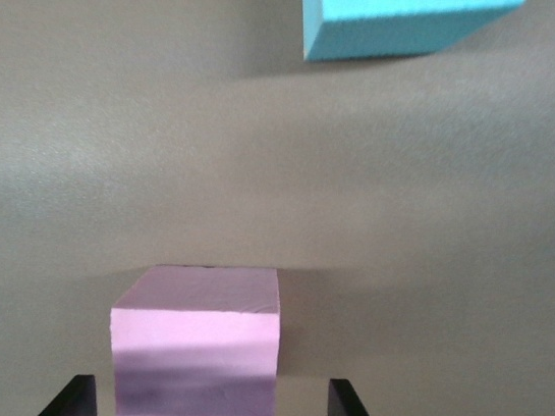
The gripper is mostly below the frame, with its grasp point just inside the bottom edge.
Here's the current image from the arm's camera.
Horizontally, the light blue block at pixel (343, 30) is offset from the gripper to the right.
